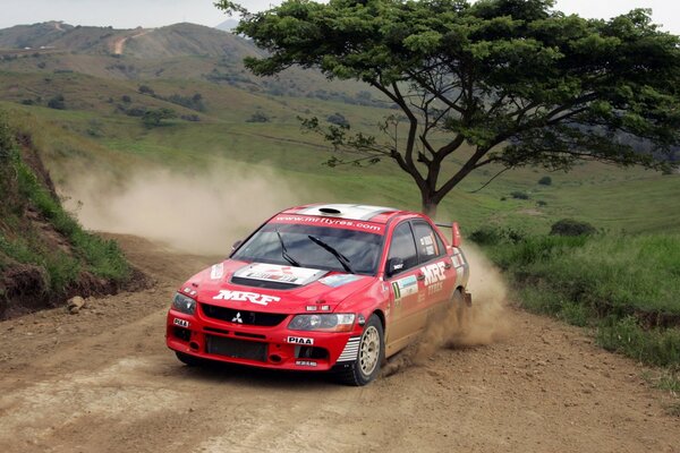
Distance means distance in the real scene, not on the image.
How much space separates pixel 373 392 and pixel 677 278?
27.6 ft

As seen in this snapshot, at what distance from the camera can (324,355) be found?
7324 mm

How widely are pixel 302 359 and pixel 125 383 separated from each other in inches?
60.1

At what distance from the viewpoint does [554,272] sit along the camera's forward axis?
15289 mm

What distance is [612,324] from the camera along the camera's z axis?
40.0 feet

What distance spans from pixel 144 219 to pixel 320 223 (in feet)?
68.6

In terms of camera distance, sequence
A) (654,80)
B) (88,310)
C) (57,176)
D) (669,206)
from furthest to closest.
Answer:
(669,206), (57,176), (654,80), (88,310)

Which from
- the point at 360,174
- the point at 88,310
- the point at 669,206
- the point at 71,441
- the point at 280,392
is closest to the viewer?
the point at 71,441

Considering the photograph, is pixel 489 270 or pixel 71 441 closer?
pixel 71 441

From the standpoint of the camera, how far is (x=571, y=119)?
934 inches

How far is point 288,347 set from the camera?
7.26 m

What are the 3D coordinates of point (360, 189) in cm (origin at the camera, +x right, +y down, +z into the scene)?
(150, -263, 5925)

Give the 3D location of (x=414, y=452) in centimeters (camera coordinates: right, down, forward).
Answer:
(53, 161, 589)

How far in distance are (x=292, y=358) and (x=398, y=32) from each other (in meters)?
14.9

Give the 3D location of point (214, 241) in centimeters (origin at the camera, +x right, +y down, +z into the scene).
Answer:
(-388, 47, 2572)

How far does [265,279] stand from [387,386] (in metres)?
1.51

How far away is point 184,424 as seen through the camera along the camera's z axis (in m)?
6.07

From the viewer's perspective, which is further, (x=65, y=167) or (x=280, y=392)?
(x=65, y=167)

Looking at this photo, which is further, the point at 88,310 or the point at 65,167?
the point at 65,167

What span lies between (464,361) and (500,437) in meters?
2.77

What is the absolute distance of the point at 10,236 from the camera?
1135 centimetres

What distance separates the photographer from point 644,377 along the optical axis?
29.6 ft

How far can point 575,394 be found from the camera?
8.16m
